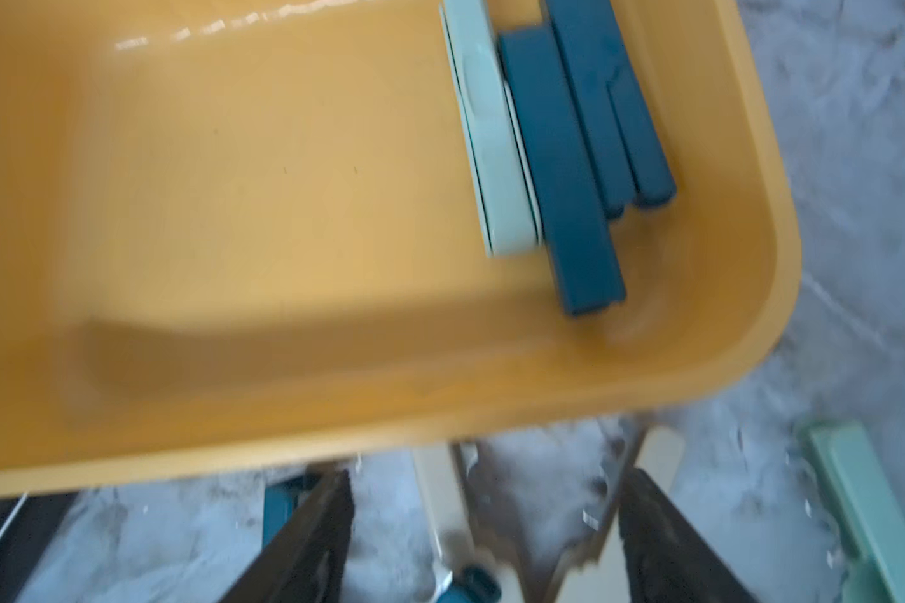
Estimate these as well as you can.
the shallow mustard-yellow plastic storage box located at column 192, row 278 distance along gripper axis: 0.139 m
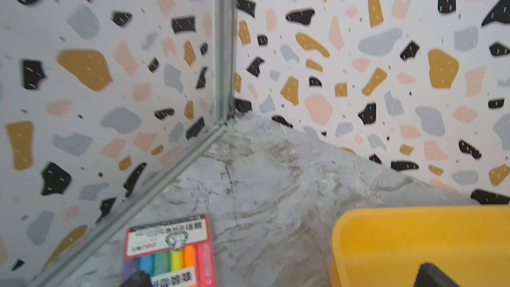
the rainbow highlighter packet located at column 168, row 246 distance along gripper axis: 0.146 m
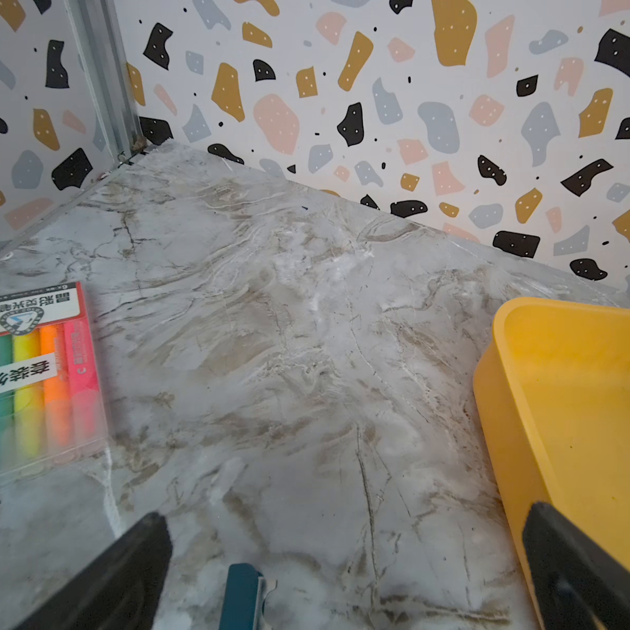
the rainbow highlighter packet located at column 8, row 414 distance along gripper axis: 0.102 m
